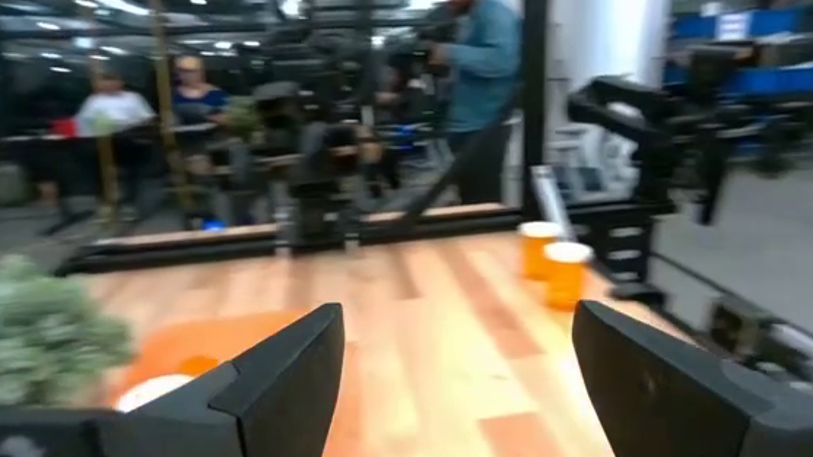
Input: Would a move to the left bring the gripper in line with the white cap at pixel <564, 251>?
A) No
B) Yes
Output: A) No
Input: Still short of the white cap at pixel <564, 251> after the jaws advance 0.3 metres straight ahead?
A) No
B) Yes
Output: B) Yes
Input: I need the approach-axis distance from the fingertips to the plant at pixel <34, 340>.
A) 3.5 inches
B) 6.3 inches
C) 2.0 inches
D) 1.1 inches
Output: B) 6.3 inches
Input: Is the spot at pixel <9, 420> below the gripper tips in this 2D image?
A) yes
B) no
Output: A) yes
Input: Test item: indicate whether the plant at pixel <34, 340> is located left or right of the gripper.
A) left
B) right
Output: A) left
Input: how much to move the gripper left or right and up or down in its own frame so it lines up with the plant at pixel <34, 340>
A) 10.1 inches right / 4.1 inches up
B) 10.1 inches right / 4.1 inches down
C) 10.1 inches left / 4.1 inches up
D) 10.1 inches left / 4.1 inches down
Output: D) 10.1 inches left / 4.1 inches down
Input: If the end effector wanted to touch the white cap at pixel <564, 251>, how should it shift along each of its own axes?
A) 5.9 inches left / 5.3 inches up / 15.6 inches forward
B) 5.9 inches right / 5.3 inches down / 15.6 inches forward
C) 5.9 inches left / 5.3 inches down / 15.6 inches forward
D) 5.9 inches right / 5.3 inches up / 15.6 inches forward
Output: B) 5.9 inches right / 5.3 inches down / 15.6 inches forward
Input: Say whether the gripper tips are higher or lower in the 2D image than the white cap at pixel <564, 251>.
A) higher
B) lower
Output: B) lower
